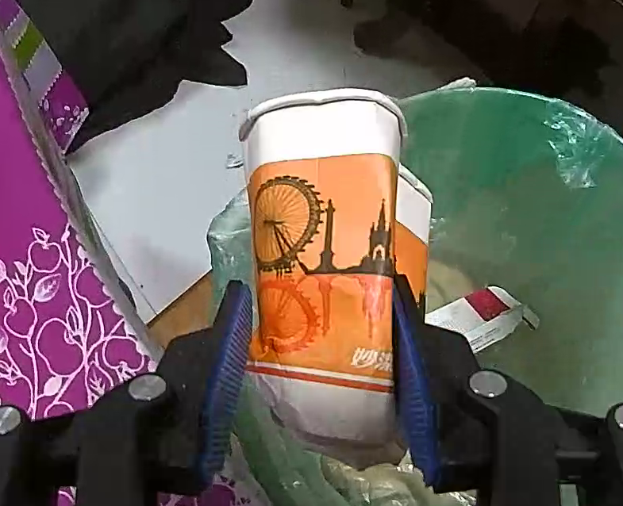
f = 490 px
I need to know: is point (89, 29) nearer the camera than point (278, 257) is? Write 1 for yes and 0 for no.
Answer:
0
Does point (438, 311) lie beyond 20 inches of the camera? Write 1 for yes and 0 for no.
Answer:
0
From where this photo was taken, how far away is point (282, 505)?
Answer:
6.0 inches
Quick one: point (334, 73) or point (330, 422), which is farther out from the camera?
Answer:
Point (334, 73)
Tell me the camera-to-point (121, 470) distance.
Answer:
2.4 inches
